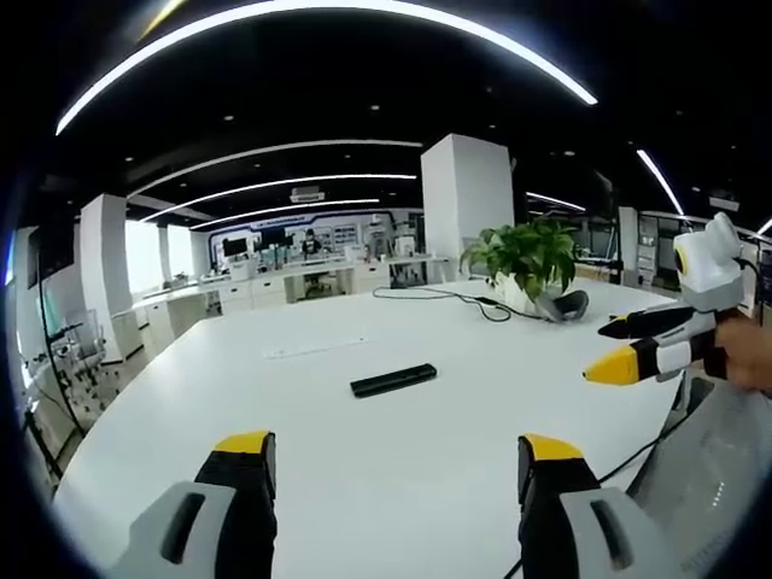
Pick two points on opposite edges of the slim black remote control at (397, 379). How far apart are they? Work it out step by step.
Real size ≈ 15.1 cm
Opposite edges: (352, 391), (437, 370)
Apparent size = √((437 − 352)² + (391 − 370)²) = 88 px
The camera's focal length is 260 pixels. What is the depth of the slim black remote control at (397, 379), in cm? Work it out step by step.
Depth = focal length × real size / apparent size = 260 × 15.1 / 88 = 44.6 cm
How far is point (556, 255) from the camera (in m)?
0.629
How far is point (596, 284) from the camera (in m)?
1.182
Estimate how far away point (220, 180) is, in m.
3.312
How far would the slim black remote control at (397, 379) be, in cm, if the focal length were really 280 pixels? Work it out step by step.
Depth = focal length × real size / apparent size = 280 × 15.1 / 88 = 48.0 cm
